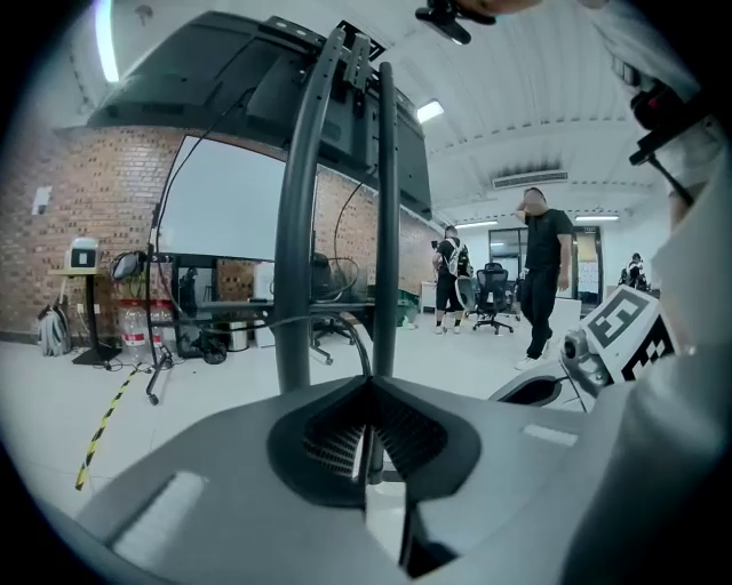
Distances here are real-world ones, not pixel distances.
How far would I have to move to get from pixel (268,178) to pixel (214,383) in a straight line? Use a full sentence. distance from pixel (268,178) to pixel (214,383) is roughly 1.54 metres
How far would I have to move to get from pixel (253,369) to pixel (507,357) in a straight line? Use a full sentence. distance from pixel (253,369) to pixel (507,357) is roughly 2.30 metres
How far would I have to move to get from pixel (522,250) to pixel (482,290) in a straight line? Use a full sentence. distance from pixel (522,250) to pixel (482,290) is roughly 3.20 metres
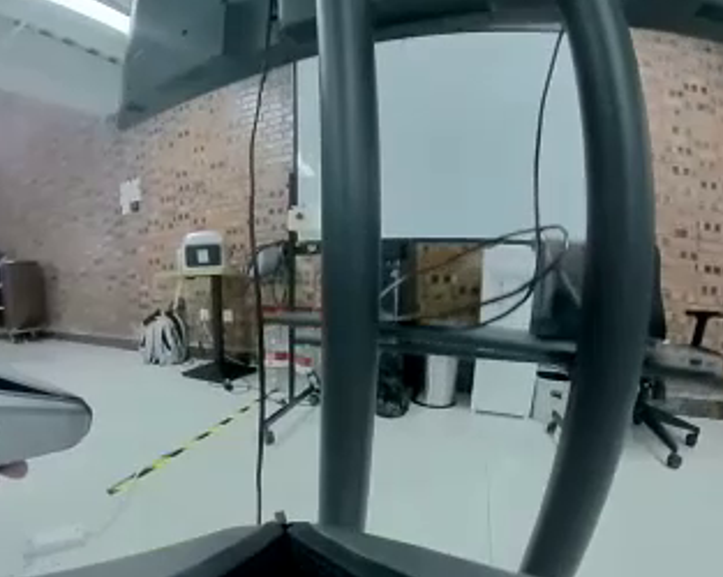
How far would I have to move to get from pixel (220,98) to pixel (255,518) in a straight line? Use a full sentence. distance from pixel (220,98) to pixel (255,518) is roughly 2.90 metres
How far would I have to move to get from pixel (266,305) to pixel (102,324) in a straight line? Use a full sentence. distance from pixel (266,305) to pixel (102,324) is roughly 2.33 metres
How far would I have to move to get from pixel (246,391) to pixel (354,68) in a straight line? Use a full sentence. distance from pixel (246,391) to pixel (354,68) is roughly 1.91 metres
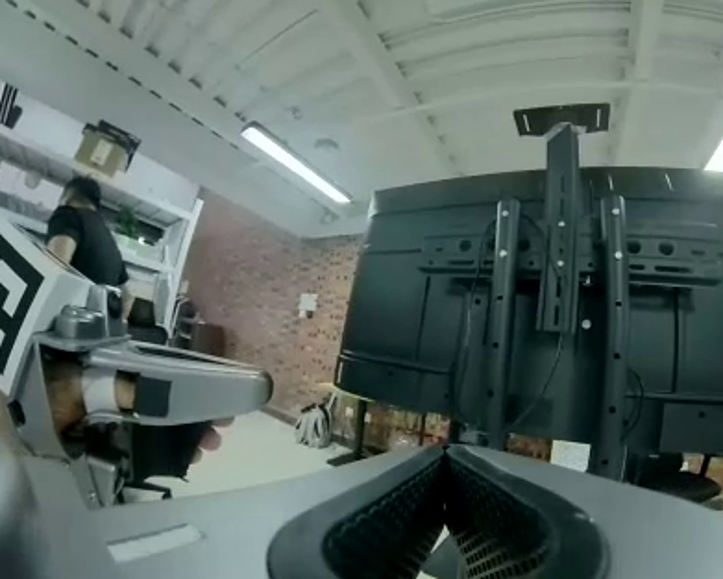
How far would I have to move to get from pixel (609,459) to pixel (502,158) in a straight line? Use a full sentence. distance from pixel (609,459) to pixel (502,158) is roughly 2.47 metres
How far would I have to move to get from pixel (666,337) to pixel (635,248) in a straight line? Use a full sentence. distance from pixel (666,337) to pixel (635,248) is roughly 0.20 metres
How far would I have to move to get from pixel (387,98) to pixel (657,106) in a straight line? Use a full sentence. distance from pixel (387,98) to pixel (657,106) is roughly 1.74 metres
